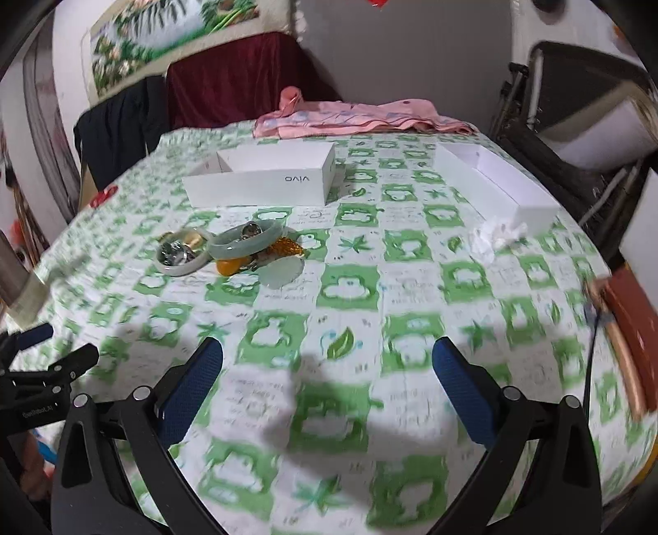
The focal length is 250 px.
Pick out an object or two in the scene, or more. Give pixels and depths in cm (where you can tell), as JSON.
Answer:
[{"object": "open white box", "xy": [263, 179], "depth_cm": 26.1}, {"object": "brown wallet", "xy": [633, 324]}, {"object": "crumpled tissue", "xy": [491, 239], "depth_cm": 20.5}, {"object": "amber bead", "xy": [230, 266], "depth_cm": 20.7}]

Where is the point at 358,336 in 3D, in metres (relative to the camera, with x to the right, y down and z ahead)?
(0.021, 0.044, 0.161)

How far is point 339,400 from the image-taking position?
13.1 centimetres

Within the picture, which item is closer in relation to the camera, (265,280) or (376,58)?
(265,280)

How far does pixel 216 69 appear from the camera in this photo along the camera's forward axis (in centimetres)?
52.7

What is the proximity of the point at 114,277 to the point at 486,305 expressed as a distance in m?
0.374

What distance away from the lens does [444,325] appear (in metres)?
0.160

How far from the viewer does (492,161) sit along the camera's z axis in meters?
0.300

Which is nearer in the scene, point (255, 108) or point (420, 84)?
point (255, 108)

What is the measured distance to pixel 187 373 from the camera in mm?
74

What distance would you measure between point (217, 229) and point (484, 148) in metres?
0.400

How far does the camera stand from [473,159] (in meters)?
0.332

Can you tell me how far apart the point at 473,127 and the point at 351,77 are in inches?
17.80

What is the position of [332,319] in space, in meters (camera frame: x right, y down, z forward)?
(0.003, 0.034, 0.172)

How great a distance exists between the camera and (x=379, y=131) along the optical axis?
0.479 metres

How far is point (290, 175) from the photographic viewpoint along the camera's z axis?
25.5 cm

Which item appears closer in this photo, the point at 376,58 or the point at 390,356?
the point at 390,356

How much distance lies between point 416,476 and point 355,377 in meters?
0.072
